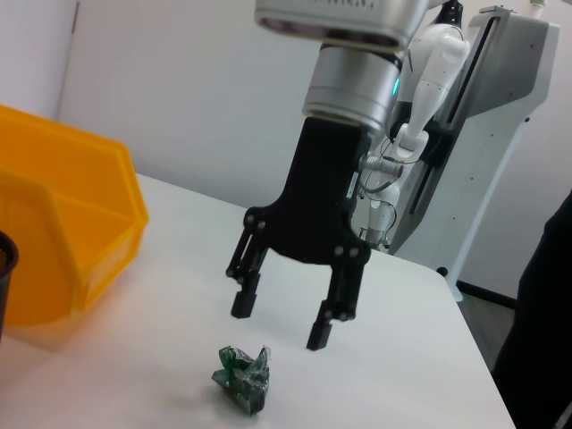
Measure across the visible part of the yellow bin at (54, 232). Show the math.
Actual span ≈ 17.4 cm
Edge pixels: (74, 128), (74, 332)
Span in pixels = 332 - 128 = 204 px
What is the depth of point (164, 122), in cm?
81.0
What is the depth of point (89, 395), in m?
0.355
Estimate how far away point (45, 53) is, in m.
0.724
